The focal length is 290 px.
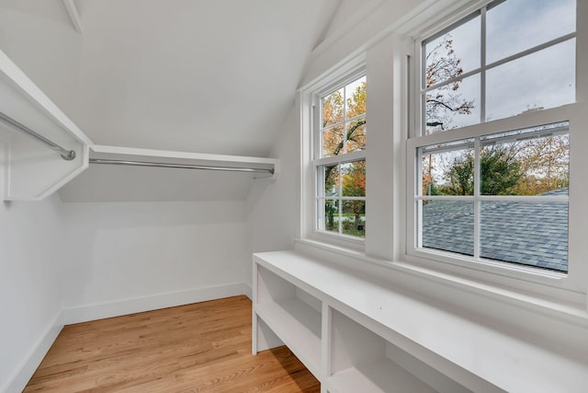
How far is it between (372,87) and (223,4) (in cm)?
98

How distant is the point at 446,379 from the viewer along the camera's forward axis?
123 centimetres

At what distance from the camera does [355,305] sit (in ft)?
3.84

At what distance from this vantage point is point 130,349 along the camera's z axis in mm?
2135

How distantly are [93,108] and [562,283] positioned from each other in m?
2.63

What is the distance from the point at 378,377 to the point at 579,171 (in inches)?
42.1

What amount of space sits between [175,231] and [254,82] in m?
1.72

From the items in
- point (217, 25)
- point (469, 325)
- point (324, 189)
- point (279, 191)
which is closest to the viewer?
point (469, 325)

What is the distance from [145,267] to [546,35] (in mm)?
3232

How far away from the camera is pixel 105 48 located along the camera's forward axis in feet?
5.65

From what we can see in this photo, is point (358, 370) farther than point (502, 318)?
Yes

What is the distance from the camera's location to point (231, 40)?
1.87 m

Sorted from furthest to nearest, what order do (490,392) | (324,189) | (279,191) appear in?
(279,191) > (324,189) > (490,392)

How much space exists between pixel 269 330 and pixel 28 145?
1.83 metres

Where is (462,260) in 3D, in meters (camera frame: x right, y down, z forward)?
(0.71, 0.27, 1.24)

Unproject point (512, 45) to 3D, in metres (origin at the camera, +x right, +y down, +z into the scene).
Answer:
(0.83, -0.57, 1.12)

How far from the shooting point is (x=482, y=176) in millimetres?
1196

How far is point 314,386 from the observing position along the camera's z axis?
1.74m

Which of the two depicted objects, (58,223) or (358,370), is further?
(58,223)

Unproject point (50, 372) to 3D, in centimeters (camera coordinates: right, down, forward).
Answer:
(-154, 111, 186)

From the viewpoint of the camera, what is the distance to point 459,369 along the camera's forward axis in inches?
30.5

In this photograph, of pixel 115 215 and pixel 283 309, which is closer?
pixel 283 309

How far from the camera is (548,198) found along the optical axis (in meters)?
0.99
